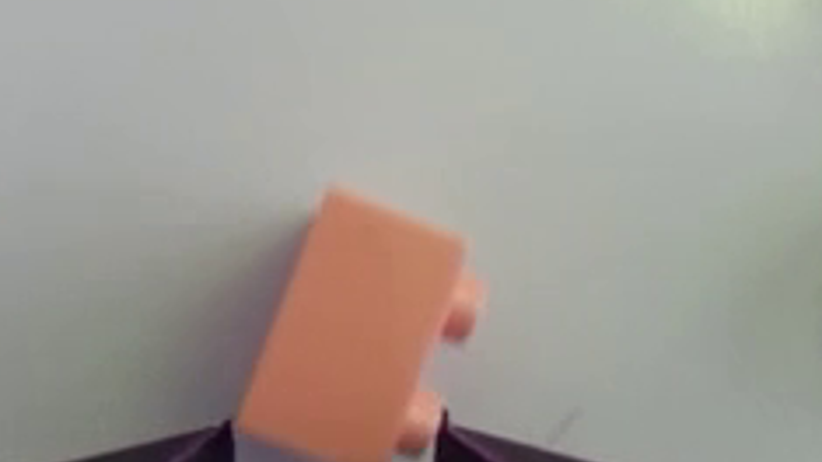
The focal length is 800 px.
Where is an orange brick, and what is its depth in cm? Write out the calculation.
Pixel: (362, 330)
Edge pixels: (321, 461), (413, 219)
Apparent size = √((413 - 321)² + (461 - 219)²) = 259 px
True size ≈ 3.1 cm
Distance = focal length · true size / apparent size = 800 · 3.1 / 259 = 9.6 cm
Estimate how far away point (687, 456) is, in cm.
12.5
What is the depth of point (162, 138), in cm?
12.6
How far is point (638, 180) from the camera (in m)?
0.128
